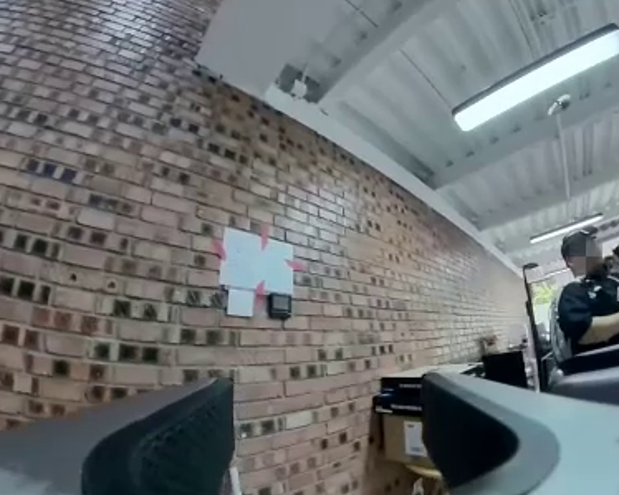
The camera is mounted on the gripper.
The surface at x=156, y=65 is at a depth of 89.6 cm.
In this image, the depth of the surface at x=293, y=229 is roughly 108.1 cm.
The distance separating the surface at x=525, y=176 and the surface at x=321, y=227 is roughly 271.9 cm.
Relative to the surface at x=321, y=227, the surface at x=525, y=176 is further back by 105.2 cm.
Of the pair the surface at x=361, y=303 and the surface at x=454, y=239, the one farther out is the surface at x=454, y=239.
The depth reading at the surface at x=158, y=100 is 86.2 cm.
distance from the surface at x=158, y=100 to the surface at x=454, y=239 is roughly 257.9 cm
